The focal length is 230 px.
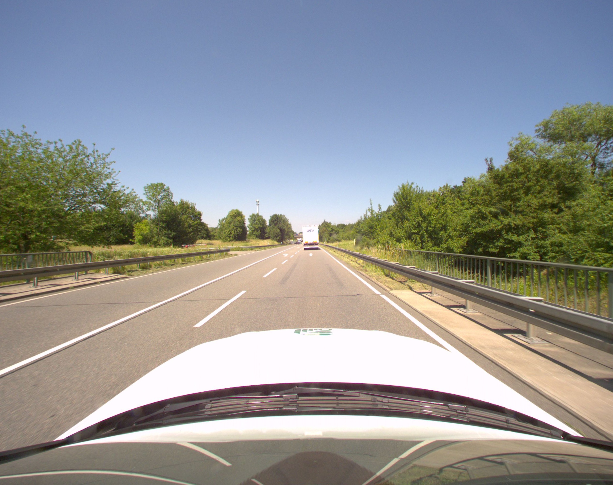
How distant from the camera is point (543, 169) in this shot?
15803 millimetres

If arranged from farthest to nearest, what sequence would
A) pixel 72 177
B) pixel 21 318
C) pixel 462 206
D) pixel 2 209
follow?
pixel 462 206, pixel 72 177, pixel 2 209, pixel 21 318

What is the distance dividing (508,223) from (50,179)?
2893 cm

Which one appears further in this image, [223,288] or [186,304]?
[223,288]

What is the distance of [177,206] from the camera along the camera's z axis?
1856 inches

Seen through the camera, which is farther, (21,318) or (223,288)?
(223,288)

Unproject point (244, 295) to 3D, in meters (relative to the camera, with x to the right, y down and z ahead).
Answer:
(-1.74, 1.47, 6.63)

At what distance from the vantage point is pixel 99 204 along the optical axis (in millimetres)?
15698

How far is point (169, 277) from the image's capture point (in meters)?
10.6

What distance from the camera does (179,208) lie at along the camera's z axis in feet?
154

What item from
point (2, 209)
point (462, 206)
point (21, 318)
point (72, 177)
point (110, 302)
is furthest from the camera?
point (462, 206)

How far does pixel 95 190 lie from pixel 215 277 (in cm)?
1318

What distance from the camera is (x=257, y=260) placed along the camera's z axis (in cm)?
1882

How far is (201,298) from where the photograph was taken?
6464mm

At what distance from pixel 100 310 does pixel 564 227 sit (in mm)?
21056

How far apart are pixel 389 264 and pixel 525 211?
45.6 ft

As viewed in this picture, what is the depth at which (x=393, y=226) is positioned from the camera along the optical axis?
56.3 ft

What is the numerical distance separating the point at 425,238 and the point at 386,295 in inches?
401

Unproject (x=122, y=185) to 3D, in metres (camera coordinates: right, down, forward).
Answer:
(-12.25, -3.73, 15.70)

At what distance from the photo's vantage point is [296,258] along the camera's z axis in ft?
68.9

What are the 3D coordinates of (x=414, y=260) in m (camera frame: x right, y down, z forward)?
(3.66, 0.60, 7.84)

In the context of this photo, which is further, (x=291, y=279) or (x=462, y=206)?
(x=462, y=206)

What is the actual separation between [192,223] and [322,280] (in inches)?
1774
